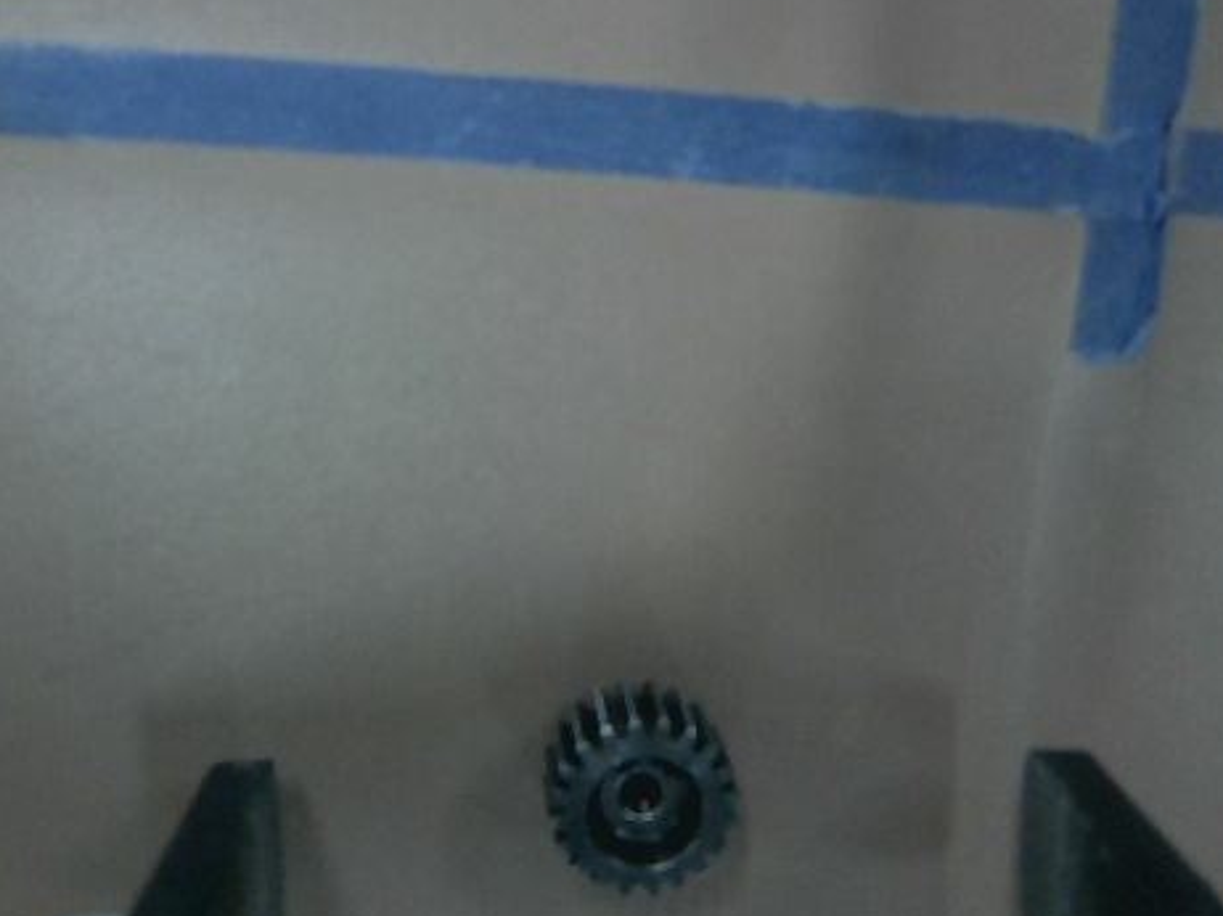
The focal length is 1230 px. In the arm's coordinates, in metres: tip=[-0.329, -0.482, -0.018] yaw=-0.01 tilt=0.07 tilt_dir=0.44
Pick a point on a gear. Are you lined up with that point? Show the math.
Gear: pixel (636, 763)
Where the gripper would land: (642, 784)
Error right in the picture: about -0.003 m
Error up in the picture: about 0.010 m
Picture right, in the arm's axes = (cos(yaw), sin(yaw)) = (cos(-0.01), sin(-0.01)) = (1.000, -0.010)
Picture up, in the arm's axes = (-sin(yaw), cos(yaw)) = (0.010, 1.000)
Move = error right * picture right + error up * picture up = -0.003 * (1.000, -0.010) + 0.010 * (0.010, 1.000) = (-0.003, 0.010) m
New position = tip + move = (-0.329, -0.482) + (-0.003, 0.010) = (-0.332, -0.472) m
Length of the move = sqrt((-0.003)^2 + 0.010^2) = 0.010 m
Lined up (within 0.02 m)? 0.010 < 0.02, so yes
